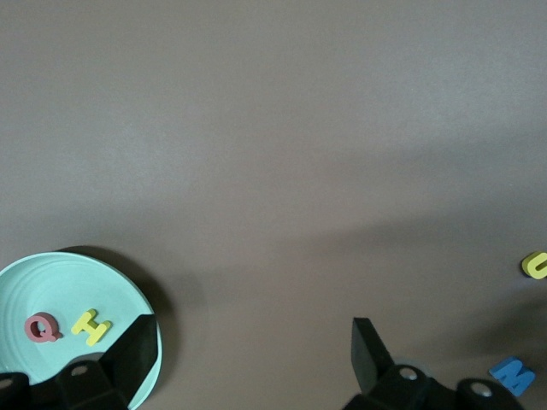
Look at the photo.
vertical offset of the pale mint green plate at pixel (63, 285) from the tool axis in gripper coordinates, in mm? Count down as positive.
38
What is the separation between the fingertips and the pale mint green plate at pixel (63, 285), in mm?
293
